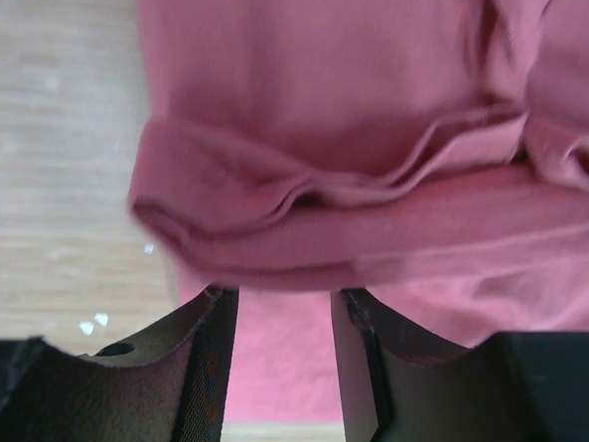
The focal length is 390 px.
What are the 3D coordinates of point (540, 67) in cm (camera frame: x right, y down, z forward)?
(8.0, -5.0, 12.6)

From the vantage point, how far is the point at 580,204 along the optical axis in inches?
4.83

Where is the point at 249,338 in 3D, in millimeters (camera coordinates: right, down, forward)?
(-20, 51, 170)

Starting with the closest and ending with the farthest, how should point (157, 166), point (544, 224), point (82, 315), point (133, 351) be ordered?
1. point (133, 351)
2. point (157, 166)
3. point (544, 224)
4. point (82, 315)

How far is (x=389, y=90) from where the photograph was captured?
0.12 metres

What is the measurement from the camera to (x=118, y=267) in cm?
17.2

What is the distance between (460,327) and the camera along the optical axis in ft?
0.57

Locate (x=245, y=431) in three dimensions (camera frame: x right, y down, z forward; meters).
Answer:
(-0.032, 0.138, 0.252)

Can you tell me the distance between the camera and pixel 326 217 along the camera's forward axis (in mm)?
117

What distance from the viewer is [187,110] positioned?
4.71 inches

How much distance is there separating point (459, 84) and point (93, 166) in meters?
0.13

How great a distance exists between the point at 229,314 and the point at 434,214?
0.07 meters

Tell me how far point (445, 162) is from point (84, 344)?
19.0cm

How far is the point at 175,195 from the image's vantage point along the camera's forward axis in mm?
103

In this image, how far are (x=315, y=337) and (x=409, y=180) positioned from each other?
0.09 metres

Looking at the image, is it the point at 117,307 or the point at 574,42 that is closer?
the point at 574,42

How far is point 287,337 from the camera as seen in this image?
174mm

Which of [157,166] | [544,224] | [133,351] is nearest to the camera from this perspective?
[133,351]

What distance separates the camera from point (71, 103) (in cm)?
13.3

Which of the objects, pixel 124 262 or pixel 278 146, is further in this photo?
pixel 124 262

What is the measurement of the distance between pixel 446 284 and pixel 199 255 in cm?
10.3

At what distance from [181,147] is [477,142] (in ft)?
0.28
